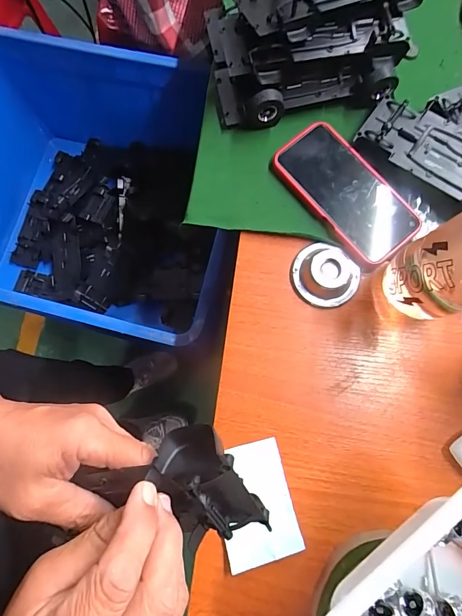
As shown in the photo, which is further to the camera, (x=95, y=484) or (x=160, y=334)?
(x=160, y=334)

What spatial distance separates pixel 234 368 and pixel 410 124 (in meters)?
0.32

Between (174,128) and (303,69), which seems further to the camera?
(174,128)

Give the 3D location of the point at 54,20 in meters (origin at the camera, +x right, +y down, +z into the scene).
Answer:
(-0.467, -0.762, 0.937)

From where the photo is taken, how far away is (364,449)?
13.69 inches

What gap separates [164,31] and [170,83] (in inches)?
4.23

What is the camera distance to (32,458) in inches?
7.55

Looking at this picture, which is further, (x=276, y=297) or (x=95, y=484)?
(x=276, y=297)

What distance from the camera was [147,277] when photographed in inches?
31.44

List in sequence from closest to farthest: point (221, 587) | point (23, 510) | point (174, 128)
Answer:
point (23, 510), point (221, 587), point (174, 128)

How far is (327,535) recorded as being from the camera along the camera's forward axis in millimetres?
332

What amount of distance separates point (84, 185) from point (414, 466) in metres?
0.85

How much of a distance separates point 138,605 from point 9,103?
1.02 m

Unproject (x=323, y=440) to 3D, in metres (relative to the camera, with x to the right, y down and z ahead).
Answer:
(0.092, 0.131, 0.349)

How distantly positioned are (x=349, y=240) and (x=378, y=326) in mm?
96

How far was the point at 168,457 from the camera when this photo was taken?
20.4 cm

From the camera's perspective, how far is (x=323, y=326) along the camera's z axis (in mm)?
372

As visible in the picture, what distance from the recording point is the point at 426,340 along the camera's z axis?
370mm

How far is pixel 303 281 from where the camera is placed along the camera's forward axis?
1.222 ft

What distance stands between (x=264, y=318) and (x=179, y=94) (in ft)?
1.70

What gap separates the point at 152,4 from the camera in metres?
0.64

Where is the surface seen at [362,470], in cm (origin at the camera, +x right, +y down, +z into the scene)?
(12.9, 15.9, 34.4)

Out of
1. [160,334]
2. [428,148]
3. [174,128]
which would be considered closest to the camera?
[428,148]
